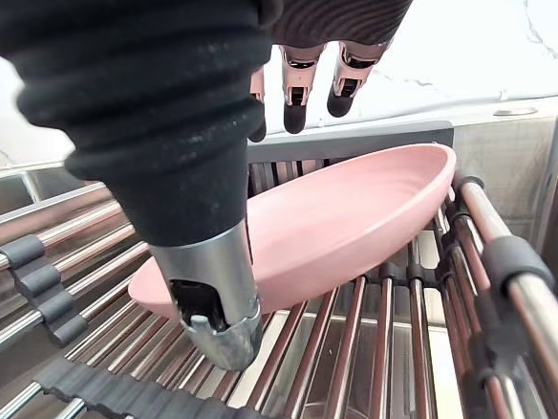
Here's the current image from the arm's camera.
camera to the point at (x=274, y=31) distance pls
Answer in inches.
3.2 in or so.
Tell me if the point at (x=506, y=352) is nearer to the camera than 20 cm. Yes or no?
Yes.
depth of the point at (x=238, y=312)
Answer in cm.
It's 6.8 cm away.
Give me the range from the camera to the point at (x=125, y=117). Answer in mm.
It's 42 mm away.
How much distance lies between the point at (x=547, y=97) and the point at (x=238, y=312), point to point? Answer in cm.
About 40.3 cm apart.
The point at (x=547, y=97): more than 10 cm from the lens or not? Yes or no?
Yes.
